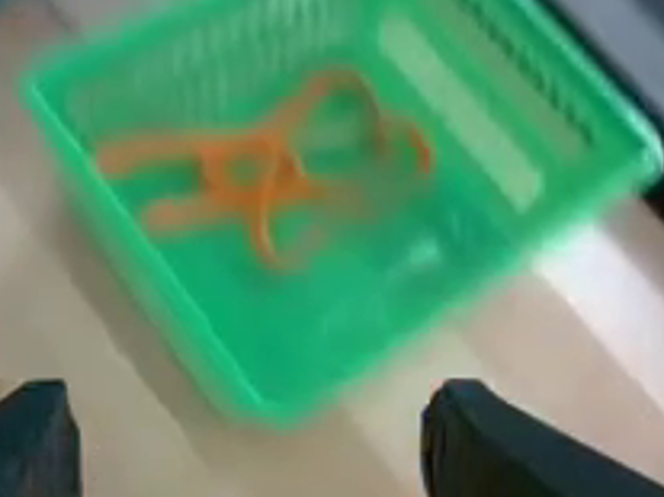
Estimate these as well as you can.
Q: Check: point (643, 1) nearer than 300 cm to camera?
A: yes
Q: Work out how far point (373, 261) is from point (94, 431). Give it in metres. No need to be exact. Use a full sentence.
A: The distance of point (373, 261) from point (94, 431) is about 0.10 m.
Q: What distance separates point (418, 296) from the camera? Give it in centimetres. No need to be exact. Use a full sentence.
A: From the viewpoint of this photo, point (418, 296) is 33 cm away.
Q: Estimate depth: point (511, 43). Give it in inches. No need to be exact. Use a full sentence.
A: Along the camera's viewing axis, point (511, 43) is 13 in out.
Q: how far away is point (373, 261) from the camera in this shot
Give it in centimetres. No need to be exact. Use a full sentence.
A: The z-distance from the camera to point (373, 261) is 33 cm.
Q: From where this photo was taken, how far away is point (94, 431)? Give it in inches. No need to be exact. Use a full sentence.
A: In this image, the depth of point (94, 431) is roughly 11 in.
